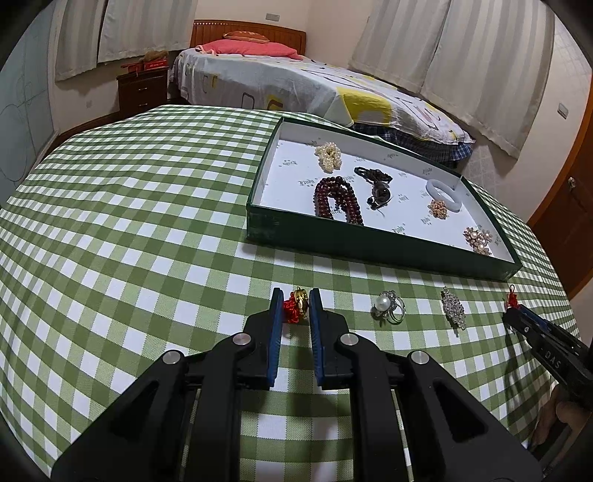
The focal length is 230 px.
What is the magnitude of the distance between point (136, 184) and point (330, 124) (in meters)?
0.39

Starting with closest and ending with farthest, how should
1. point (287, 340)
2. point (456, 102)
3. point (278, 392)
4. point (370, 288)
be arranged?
point (278, 392), point (287, 340), point (370, 288), point (456, 102)

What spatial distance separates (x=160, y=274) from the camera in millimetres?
136

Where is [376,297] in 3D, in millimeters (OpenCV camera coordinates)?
(60, 44, 159)

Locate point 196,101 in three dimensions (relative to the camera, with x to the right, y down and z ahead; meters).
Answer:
(-0.635, -0.878, 1.160)

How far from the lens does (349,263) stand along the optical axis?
17.7 centimetres

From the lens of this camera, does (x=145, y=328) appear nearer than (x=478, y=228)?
Yes

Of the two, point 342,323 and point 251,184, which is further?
point 251,184

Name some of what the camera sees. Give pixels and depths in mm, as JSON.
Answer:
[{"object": "bed", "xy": [297, 82], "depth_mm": 520}, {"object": "crystal brooch", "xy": [453, 308], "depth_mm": 156}, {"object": "dark nightstand", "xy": [143, 89], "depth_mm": 1257}, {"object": "green tray", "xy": [371, 245], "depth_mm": 166}, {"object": "small red-and-gold charm", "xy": [297, 305], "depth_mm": 130}, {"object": "green-and-white cloth", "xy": [130, 223], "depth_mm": 158}]

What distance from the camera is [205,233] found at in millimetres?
168

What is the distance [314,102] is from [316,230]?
1.569 feet

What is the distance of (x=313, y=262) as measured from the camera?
0.562 feet

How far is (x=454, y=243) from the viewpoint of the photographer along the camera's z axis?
0.23 metres

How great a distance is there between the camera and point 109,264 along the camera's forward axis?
128 millimetres

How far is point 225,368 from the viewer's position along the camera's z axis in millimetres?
62

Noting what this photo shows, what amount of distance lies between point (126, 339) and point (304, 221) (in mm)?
140

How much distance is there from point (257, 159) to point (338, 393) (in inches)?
9.89

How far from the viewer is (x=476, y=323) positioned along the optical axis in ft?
0.51
